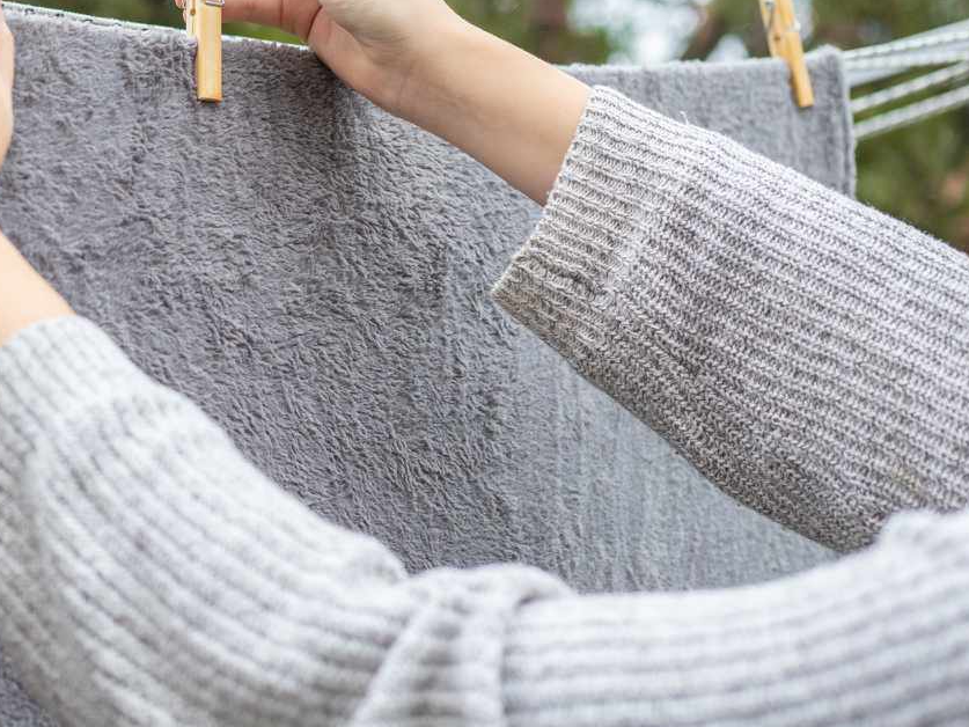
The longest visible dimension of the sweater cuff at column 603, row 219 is 0.105 meters.
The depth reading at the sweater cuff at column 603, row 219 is 0.956 meters.
